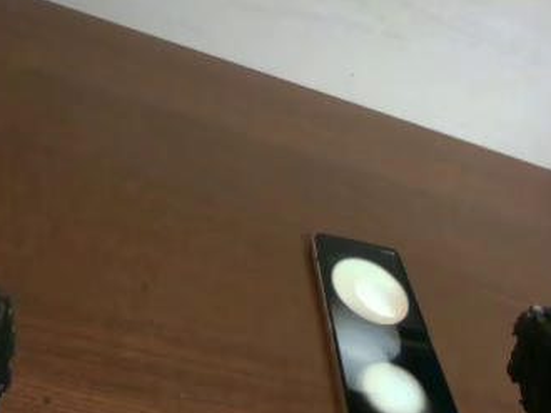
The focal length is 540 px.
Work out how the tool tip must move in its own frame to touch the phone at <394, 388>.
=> 69 mm right, 190 mm down, 143 mm forward
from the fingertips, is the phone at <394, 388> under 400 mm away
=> yes
